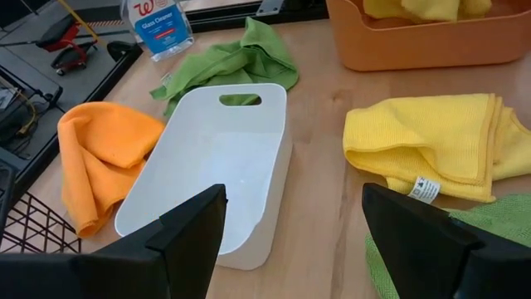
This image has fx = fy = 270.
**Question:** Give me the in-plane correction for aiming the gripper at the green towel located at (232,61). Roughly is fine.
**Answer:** Translate 7cm left and 5cm up.

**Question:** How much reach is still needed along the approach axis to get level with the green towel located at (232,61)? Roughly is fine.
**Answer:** Close to 34cm.

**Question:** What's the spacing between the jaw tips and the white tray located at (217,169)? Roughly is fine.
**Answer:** The white tray located at (217,169) is 26cm away.

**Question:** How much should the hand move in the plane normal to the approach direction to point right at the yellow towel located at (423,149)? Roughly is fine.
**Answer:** You'd move 15cm right and 3cm down.

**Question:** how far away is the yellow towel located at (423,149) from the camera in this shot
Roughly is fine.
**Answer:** 27cm, roughly.

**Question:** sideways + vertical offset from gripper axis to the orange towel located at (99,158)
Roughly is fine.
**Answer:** It's 26cm left and 9cm down.

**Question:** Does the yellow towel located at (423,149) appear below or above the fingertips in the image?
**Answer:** The yellow towel located at (423,149) appears above the fingertips in the image.

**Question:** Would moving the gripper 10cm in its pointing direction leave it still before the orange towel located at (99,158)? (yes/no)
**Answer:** yes

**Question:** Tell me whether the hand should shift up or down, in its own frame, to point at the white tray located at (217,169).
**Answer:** It's down.

